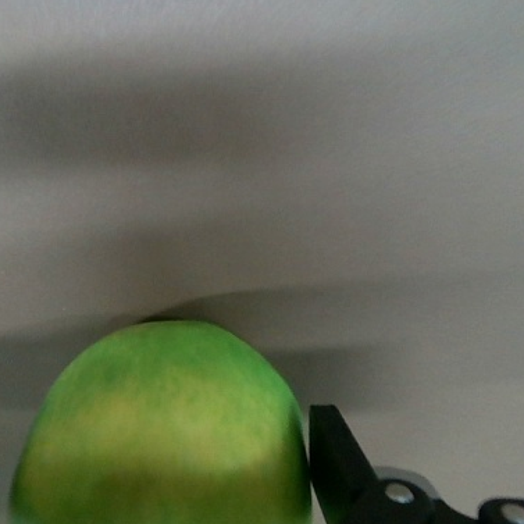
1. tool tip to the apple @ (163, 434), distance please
The fingertips are 0.042 metres from the apple @ (163, 434).
